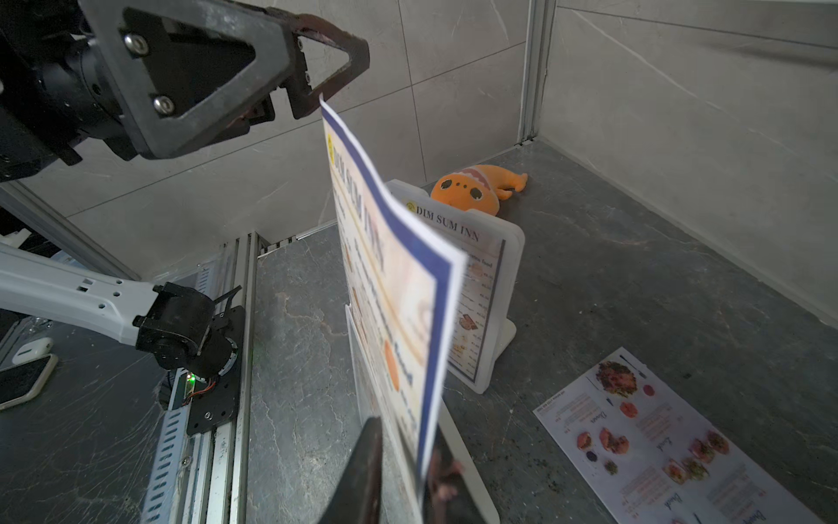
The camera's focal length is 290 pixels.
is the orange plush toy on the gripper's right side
yep

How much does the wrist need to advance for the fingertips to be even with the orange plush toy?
42.9 cm

